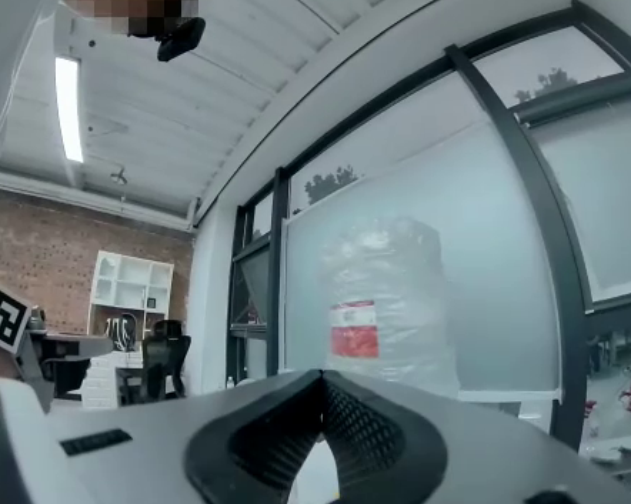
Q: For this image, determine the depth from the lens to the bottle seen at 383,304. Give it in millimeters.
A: 342
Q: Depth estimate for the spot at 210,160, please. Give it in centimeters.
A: 224
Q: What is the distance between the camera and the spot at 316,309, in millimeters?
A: 1359
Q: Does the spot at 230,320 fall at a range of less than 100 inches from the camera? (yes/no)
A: Yes
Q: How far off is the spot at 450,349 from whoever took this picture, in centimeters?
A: 34
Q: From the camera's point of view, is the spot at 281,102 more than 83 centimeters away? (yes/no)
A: Yes
